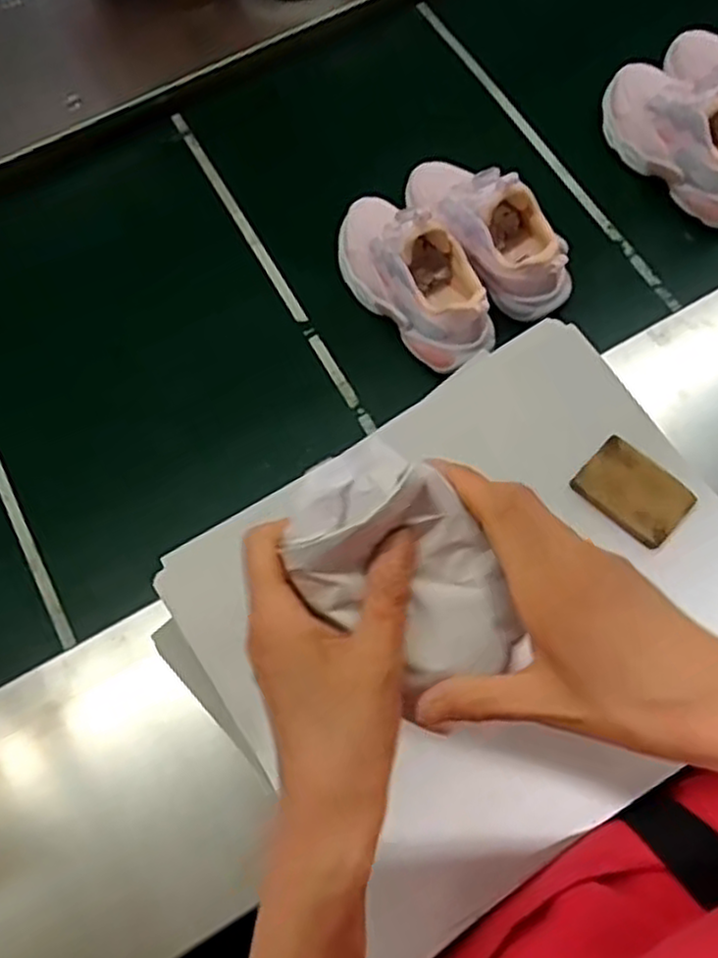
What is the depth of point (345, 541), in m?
0.292
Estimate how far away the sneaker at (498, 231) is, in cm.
68.3
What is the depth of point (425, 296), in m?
0.635
